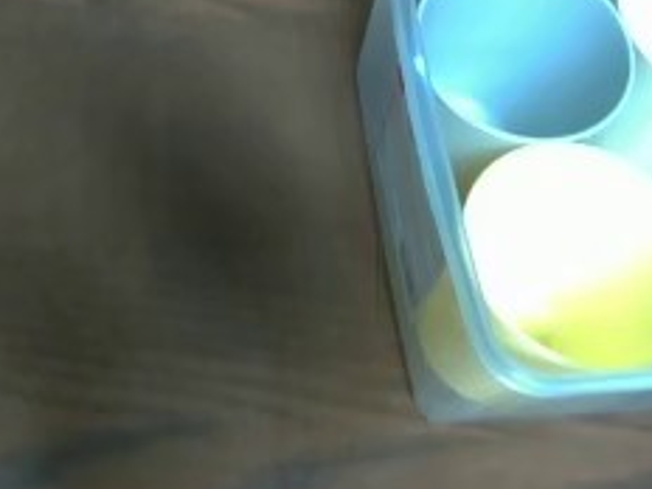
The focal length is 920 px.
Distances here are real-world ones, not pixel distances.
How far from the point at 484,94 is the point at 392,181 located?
0.076m

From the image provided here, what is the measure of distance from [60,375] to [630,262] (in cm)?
20.1

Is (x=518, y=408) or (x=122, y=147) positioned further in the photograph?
(x=122, y=147)

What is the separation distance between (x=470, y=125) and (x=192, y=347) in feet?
0.428

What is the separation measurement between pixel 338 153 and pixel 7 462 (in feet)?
0.592

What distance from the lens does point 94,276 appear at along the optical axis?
34.5 centimetres

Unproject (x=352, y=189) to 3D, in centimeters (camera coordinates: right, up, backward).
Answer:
(1.0, 2.3, -38.3)

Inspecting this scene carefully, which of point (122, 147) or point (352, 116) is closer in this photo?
point (122, 147)

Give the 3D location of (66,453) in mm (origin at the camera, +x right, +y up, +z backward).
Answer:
(-93, -74, -319)

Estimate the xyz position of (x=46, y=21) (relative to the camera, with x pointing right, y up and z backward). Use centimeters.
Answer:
(-12.3, 9.8, -38.4)

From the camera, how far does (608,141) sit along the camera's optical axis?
368 millimetres

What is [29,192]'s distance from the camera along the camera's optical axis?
1.158ft

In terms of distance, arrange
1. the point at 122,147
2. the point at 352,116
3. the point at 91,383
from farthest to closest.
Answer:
the point at 352,116 → the point at 122,147 → the point at 91,383

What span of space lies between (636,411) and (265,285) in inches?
5.91

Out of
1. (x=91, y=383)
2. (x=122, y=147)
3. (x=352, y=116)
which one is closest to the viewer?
(x=91, y=383)

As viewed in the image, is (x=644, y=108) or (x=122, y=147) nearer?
(x=644, y=108)

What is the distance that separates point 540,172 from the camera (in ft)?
1.012

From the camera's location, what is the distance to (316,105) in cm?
39.5

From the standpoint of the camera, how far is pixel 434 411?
1.130ft

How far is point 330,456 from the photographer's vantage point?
13.33 inches

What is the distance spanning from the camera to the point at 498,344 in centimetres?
26.3

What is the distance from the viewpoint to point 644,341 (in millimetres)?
294

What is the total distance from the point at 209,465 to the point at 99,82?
165 millimetres
